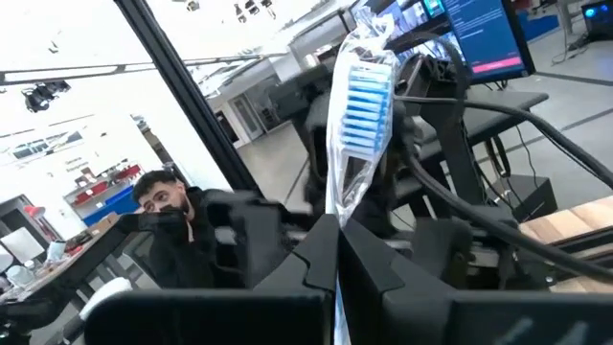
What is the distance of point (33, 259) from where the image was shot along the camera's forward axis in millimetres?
2462

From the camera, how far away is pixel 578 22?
4204 millimetres

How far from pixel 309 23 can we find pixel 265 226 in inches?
197.10

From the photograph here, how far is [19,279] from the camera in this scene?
2.377 meters

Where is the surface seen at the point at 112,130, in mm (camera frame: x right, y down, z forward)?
(-2829, -623, 4493)

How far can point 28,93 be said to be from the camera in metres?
4.108

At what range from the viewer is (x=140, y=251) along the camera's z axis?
132.4cm

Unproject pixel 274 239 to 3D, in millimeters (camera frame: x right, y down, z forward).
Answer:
(-19, 39, 185)

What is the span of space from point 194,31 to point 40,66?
7.190 feet

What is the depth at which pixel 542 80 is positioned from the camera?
3.577 m

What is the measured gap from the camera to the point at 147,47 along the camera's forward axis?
51.5 centimetres

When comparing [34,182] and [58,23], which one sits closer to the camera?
[58,23]

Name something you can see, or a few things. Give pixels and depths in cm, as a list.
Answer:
- bristles (364, 96): 10.4 cm

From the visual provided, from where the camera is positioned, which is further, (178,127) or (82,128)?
(82,128)

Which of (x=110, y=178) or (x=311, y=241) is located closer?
(x=311, y=241)

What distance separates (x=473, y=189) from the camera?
1.718 feet

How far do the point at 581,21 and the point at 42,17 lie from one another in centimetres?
621.4
